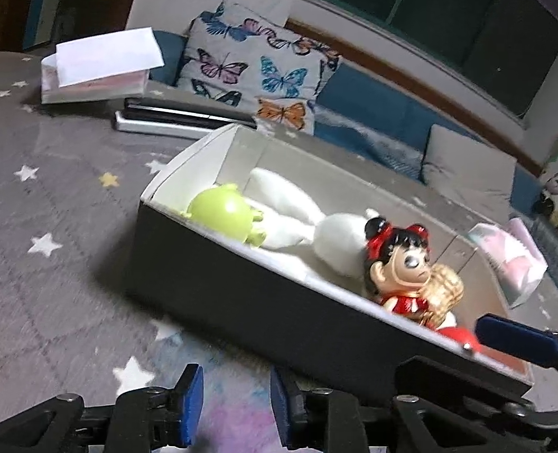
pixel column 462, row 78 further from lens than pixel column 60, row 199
Yep.
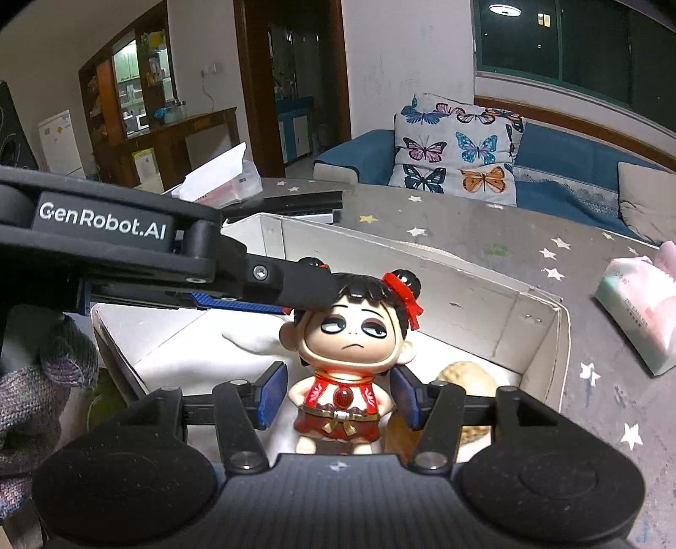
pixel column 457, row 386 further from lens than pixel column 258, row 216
Nope.
